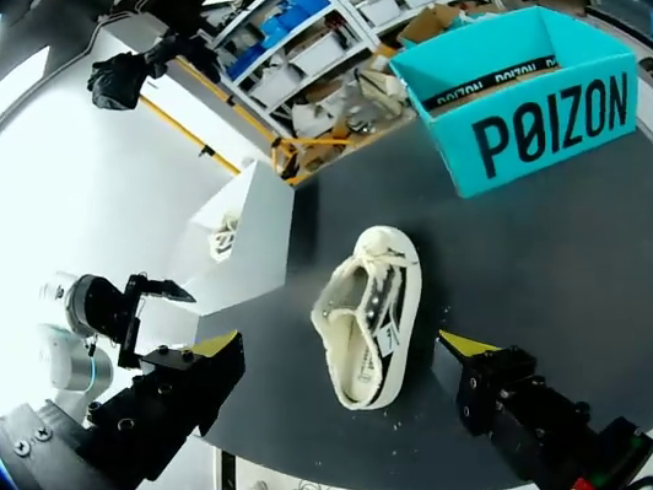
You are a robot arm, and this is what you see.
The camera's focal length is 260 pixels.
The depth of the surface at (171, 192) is 154.0cm.
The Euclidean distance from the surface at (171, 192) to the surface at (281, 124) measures 131.8cm.
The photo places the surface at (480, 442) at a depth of 18.7cm.
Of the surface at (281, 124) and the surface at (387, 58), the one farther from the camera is the surface at (281, 124).
